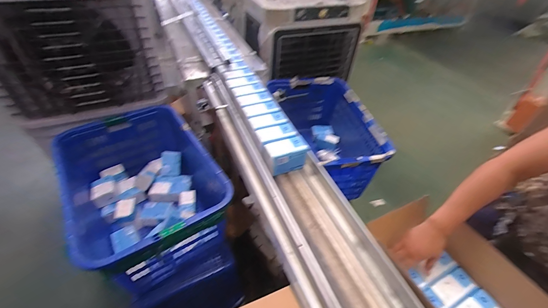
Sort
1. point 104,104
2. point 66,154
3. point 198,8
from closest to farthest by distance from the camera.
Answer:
point 66,154, point 104,104, point 198,8

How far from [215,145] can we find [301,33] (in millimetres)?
838

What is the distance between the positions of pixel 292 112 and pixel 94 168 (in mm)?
1108

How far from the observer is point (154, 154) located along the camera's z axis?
54.53 inches

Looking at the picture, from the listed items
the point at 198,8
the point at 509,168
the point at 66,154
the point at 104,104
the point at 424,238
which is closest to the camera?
the point at 509,168

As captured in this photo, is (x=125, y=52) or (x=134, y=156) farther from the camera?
(x=134, y=156)

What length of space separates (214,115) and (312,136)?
0.773 metres

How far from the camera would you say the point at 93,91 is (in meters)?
1.168

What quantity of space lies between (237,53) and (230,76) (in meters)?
0.233

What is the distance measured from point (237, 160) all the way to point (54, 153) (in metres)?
0.758

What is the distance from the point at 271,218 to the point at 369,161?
58.5 cm

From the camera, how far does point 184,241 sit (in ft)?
2.986

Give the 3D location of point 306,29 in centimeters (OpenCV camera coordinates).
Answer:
(18.4, -70.3, 146.3)

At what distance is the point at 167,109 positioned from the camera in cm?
129.3

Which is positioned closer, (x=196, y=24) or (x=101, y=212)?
(x=101, y=212)

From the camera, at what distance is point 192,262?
106.3 cm

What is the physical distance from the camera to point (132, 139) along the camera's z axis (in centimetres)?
125.1

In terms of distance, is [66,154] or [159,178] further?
[159,178]

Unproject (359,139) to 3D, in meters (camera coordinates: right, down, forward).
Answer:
(0.468, -0.077, 1.427)

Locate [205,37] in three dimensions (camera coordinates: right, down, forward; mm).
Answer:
(-346, -592, 1323)

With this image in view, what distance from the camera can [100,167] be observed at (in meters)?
1.230

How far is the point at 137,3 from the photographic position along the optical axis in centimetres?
111.8

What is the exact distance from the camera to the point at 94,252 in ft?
3.421
